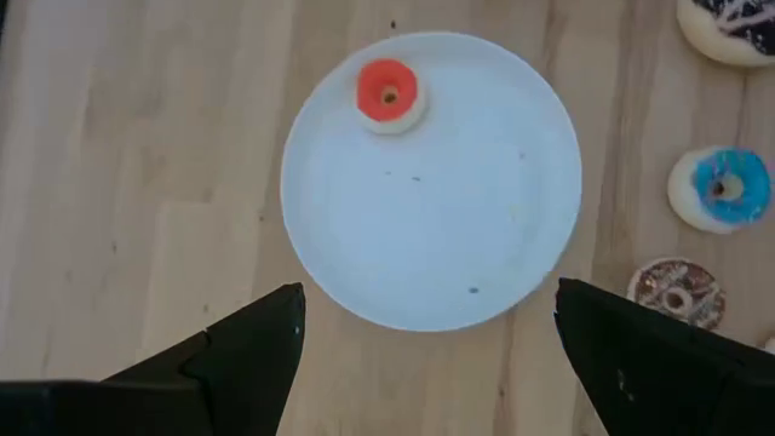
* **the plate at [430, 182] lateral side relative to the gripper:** Right
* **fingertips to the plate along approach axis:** 177 millimetres
